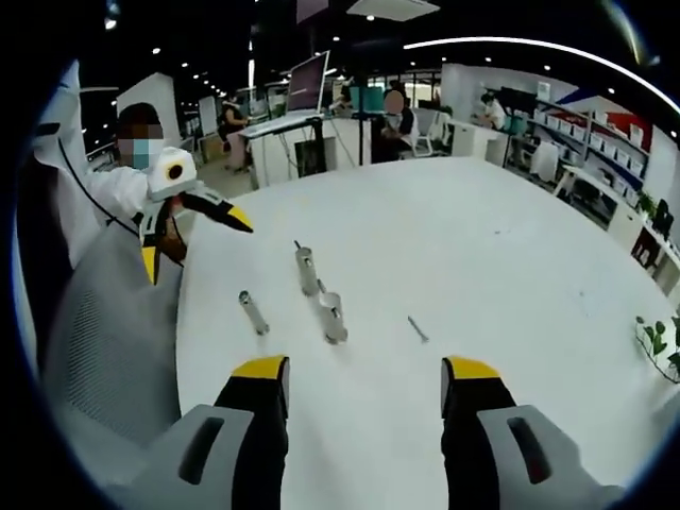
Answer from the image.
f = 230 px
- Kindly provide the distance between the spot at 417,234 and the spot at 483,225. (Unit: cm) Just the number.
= 16.5
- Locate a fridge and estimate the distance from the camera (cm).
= Not in view.
